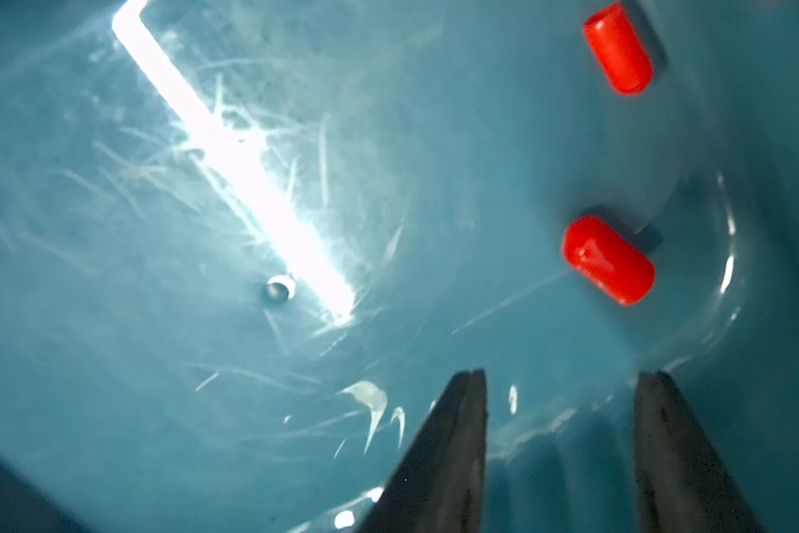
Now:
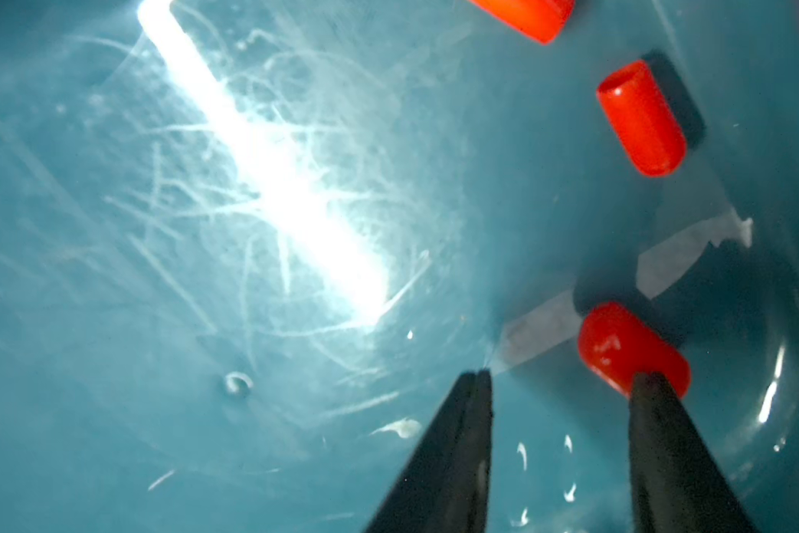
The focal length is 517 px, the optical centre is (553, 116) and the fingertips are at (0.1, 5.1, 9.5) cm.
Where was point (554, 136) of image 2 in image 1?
[548, 66]
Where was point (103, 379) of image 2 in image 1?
[160, 288]
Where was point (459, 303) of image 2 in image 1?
[469, 213]
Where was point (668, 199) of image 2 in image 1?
[639, 118]
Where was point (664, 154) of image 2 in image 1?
[636, 77]
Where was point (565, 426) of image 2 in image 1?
[554, 320]
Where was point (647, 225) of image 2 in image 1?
[622, 141]
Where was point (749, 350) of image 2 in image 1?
[705, 243]
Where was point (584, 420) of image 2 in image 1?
[571, 314]
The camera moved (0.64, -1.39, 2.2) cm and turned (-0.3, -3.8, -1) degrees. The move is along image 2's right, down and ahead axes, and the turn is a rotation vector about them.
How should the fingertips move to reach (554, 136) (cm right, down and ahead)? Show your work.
Same point in image 1: (548, 66)
Lens distortion: small, but non-square pixels can throw off triangulation
Depth ~ 9.1 cm
Right of the camera = (x - centre x) * depth / focal length = (554 - 553) * 9.1 / 517 = 0.0 cm
Down from the camera = (y - centre y) * depth / focal length = (136 - 116) * 9.1 / 517 = 0.4 cm
From the fingertips = (right, down, depth) - fingertips = (0.0, 0.4, 9.1) - (0.1, 5.1, 9.5) = (-0.1, -4.7, -0.4) cm
Would the fingertips close on that exact spot? no
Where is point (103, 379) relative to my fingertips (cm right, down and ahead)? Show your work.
Same point in image 1: (160, 288)
Lens distortion: small
With the camera's turn undone = (160, 288) rotated by (0.3, 3.8, 1) degrees = (209, 271)
Parallax in y = 271 - 379 = -108 px
Pixels from centre = 271 - 116 = 155 px
Depth = (focal length * move down - pixels from centre * move ahead) / parallax = (517 * (-1.39) - 155 * 2.2) / (-108) = (-718.63 - 341) / (-108) = -1059.63 / (-108) = 9.8 cm
Right of the camera ~ -8.6 cm
Down from the camera ~ 4.7 cm
From the fingertips = (right, down, depth) - fingertips = (-8.6, 4.7, 9.8) - (0.1, 5.1, 9.5) = (-8.7, -0.4, 0.3) cm
Would the fingertips close on that exact spot? no
